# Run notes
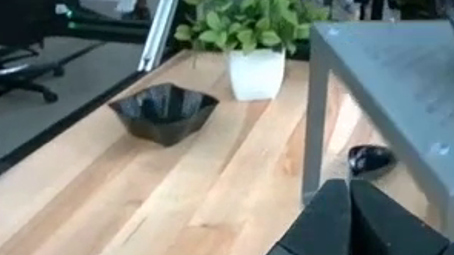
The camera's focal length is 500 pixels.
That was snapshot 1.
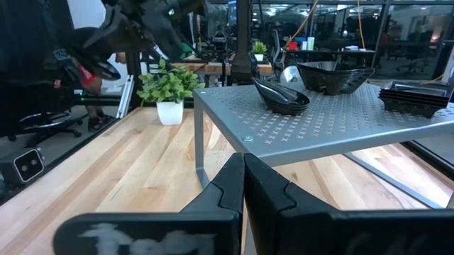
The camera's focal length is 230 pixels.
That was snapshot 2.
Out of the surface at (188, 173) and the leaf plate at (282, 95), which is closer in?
The leaf plate at (282, 95)
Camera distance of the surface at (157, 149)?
0.499 m
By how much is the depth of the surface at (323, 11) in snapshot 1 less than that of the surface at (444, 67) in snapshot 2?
3.934 m
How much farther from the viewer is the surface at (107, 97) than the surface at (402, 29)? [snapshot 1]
0.309 m
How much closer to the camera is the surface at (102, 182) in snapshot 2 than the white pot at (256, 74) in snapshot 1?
0.203 m
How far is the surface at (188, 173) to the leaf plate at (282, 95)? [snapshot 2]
0.236 m
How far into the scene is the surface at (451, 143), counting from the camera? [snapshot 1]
0.186 m
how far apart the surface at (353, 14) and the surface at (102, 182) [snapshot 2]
4.695 m
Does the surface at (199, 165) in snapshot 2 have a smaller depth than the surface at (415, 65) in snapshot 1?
No
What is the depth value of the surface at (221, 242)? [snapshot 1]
0.380 m
